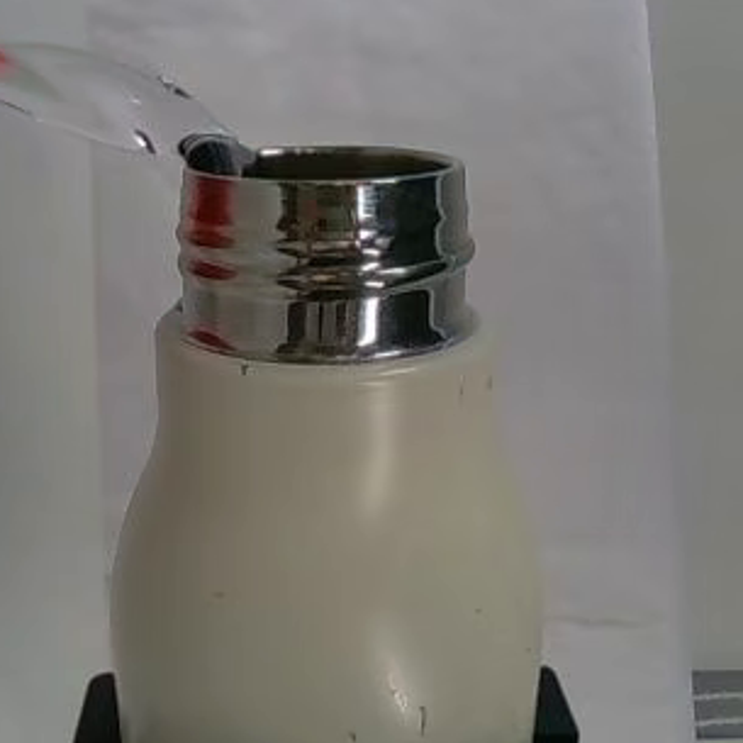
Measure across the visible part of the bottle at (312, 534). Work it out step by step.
Actual span ≈ 6.1 cm
Endpoints: (120, 544), (524, 524)
Apparent span = sqrt((524 - 120)^2 + (544 - 524)^2) = 404 px
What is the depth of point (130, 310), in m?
0.562
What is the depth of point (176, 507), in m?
0.138
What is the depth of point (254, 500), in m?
0.130
